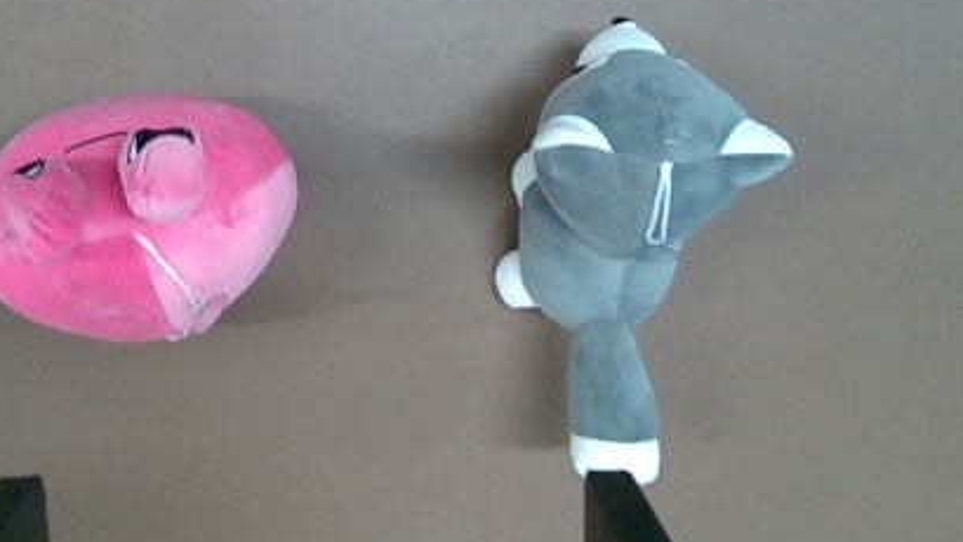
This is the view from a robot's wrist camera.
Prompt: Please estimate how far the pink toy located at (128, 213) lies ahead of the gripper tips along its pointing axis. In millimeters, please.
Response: About 303 millimeters, forward only.

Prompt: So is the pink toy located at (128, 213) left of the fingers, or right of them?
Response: I'd say left.

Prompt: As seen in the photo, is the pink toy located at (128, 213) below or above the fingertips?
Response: The pink toy located at (128, 213) appears above the fingertips in the photo.

